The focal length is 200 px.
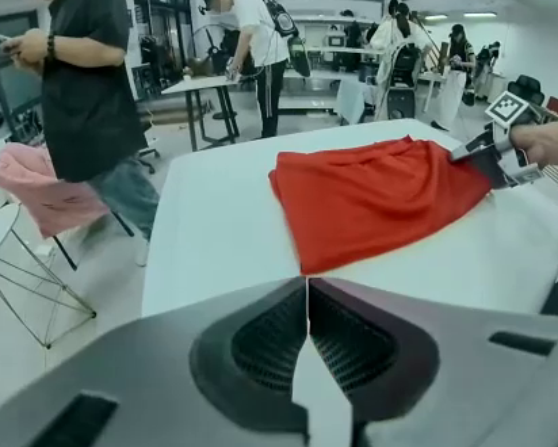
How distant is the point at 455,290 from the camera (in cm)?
19.7

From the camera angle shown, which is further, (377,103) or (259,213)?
(377,103)

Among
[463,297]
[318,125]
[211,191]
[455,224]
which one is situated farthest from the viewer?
[318,125]

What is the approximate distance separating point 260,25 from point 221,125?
173.8cm

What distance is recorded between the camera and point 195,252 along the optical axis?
0.281 meters

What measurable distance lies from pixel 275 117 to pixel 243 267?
1869 millimetres

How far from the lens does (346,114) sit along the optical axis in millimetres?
2073

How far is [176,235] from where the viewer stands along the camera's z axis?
0.305m

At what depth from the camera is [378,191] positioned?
0.297m

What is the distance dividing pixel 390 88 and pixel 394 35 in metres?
0.482

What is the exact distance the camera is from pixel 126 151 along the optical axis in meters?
0.624

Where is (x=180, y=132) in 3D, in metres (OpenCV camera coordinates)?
(-1.452, -1.255, 2.637)

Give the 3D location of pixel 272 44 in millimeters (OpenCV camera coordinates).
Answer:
(-90, -1453, 1277)

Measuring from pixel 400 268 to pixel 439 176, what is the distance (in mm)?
211

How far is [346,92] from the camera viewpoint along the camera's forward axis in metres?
1.990

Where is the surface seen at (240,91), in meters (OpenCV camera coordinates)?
(-0.789, -2.435, 3.312)

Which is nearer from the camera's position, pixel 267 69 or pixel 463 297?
pixel 463 297

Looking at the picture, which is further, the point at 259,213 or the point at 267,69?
the point at 267,69

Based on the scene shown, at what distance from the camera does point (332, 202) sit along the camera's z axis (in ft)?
0.995

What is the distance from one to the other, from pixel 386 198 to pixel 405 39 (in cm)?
187.0

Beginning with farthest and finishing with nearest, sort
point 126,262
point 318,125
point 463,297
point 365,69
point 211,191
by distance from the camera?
point 318,125 > point 365,69 > point 126,262 > point 211,191 > point 463,297

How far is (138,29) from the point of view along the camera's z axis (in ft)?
10.263

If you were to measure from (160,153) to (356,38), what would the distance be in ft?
9.796
